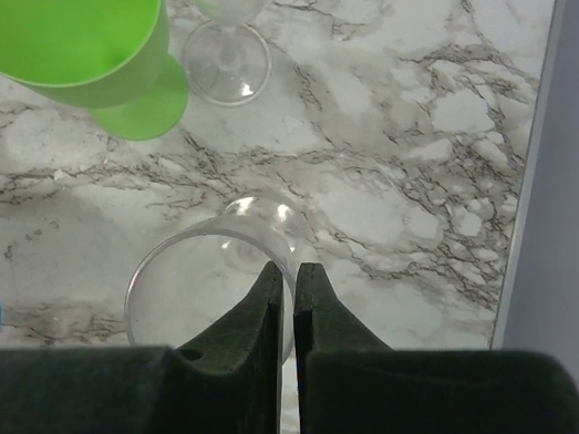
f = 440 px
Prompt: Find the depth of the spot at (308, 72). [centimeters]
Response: approximately 35.1 cm

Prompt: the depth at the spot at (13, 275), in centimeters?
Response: approximately 32.5 cm

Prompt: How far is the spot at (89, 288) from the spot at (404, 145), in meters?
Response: approximately 0.273 m

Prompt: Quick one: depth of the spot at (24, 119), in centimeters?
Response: approximately 32.3 cm

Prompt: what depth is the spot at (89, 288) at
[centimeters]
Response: approximately 33.2 cm

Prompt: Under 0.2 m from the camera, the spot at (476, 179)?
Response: no

